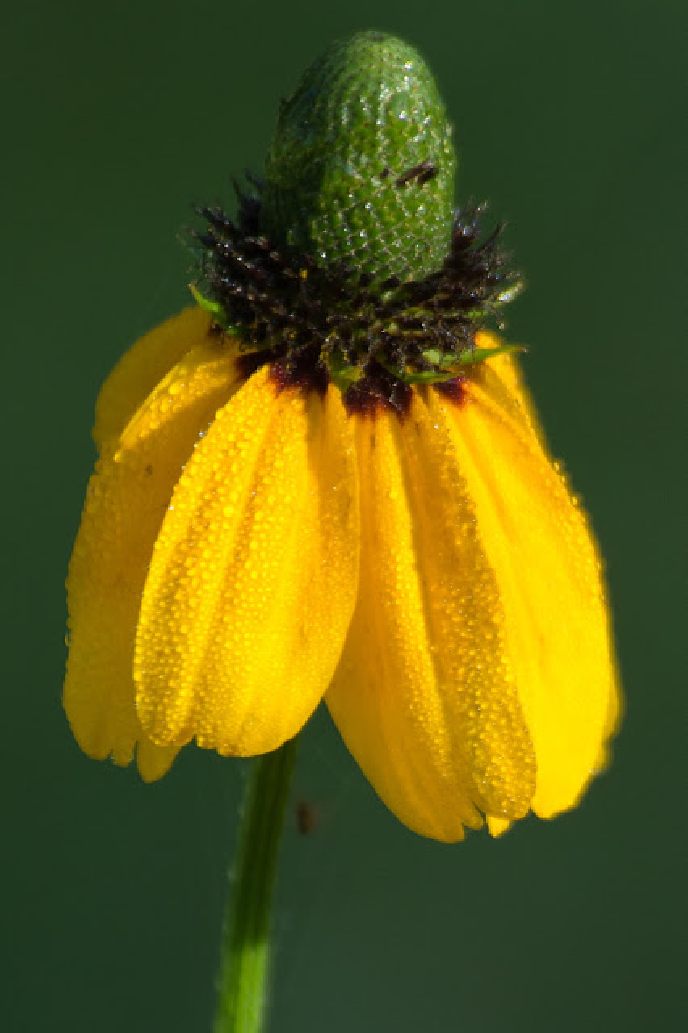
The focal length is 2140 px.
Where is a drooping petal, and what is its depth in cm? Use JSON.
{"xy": [538, 580], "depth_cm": 11.0}
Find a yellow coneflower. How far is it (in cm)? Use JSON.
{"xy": [343, 493], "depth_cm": 10.5}
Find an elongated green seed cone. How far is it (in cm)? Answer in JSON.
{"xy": [362, 162], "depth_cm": 10.6}
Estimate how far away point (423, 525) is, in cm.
10.7
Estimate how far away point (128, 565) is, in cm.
10.7
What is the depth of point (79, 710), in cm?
10.6
